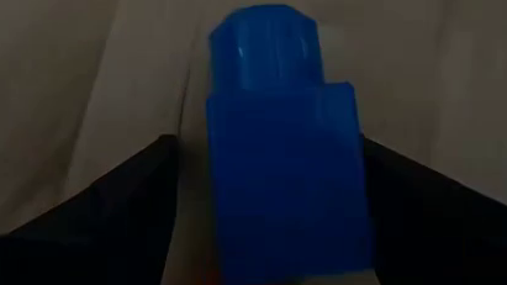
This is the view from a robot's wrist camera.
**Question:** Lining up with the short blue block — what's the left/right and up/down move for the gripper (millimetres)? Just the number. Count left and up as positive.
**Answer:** [-2, 16]

